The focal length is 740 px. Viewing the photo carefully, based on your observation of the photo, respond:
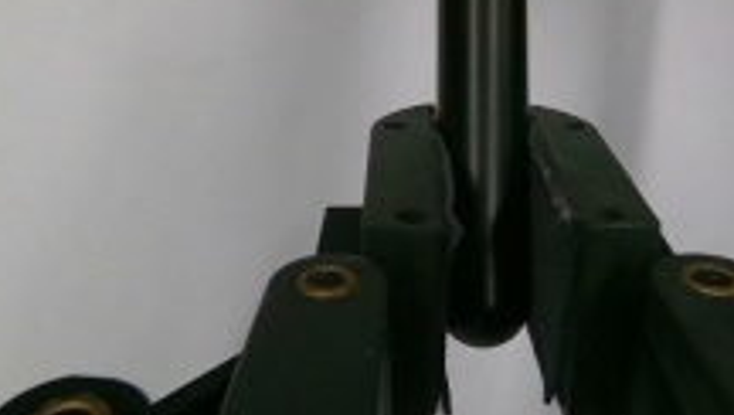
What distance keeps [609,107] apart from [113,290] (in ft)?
0.398

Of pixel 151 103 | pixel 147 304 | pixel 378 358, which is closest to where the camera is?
pixel 378 358

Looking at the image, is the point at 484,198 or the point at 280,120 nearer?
the point at 484,198

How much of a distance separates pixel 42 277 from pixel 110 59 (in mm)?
57

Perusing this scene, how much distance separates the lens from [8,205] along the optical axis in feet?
0.562

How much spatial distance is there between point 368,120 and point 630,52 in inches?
2.74

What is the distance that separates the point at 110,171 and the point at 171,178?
0.56 inches

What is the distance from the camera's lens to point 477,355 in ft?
0.500

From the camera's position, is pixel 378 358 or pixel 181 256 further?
pixel 181 256

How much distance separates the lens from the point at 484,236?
0.094 meters

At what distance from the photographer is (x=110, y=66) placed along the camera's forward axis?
0.186m

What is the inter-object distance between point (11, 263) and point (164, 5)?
7.4 centimetres

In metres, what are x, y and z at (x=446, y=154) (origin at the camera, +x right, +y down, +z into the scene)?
(0.011, -0.007, 0.098)

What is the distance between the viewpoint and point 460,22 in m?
0.094

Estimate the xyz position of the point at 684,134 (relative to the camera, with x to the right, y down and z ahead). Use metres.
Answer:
(0.077, -0.018, 0.172)

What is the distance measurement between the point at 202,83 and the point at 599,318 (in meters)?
0.130

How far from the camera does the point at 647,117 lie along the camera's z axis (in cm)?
17.4

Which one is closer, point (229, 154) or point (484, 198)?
point (484, 198)

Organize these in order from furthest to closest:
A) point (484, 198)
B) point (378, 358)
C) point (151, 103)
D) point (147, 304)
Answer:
point (151, 103) > point (147, 304) > point (484, 198) > point (378, 358)

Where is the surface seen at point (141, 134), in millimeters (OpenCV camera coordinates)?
(-53, -17, 178)

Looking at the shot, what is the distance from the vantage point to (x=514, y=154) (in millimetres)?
97

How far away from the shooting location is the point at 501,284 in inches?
3.74

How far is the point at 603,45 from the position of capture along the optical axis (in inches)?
7.24
